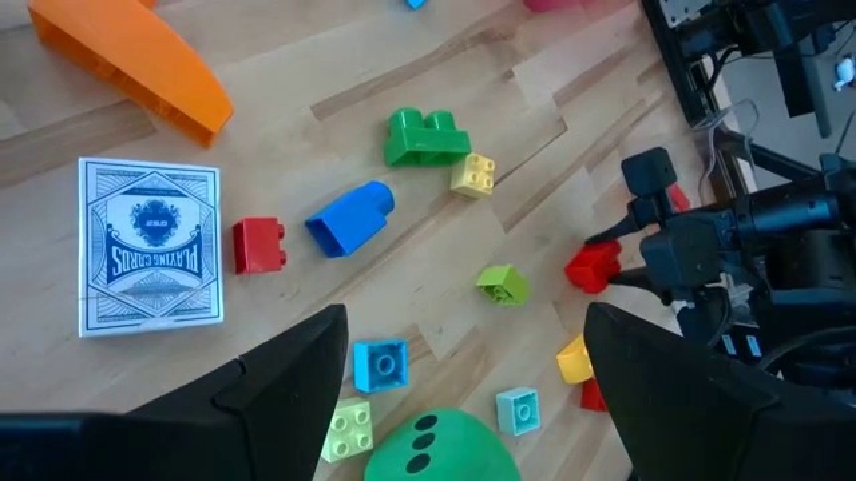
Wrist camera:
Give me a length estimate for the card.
9.1 centimetres
